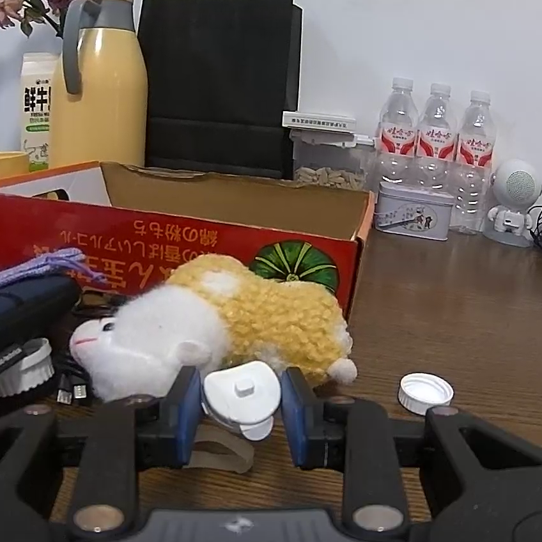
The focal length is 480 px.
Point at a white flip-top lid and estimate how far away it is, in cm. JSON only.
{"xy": [241, 397], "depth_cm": 13.2}
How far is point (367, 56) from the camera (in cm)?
69.9
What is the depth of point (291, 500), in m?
0.169
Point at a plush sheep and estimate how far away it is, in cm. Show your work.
Position in the image: (216, 314)
Opposite edges: (74, 332), (341, 314)
Size in pixels = √((341 - 74)² + (332 - 314)²) = 268 px
Real size ≈ 13.0 cm
Distance from the camera = focal length · real size / size in pixels = 480 · 13.0 / 268 = 23.3 cm
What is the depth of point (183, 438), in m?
0.093
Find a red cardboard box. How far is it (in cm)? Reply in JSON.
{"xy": [135, 222], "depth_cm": 31.0}
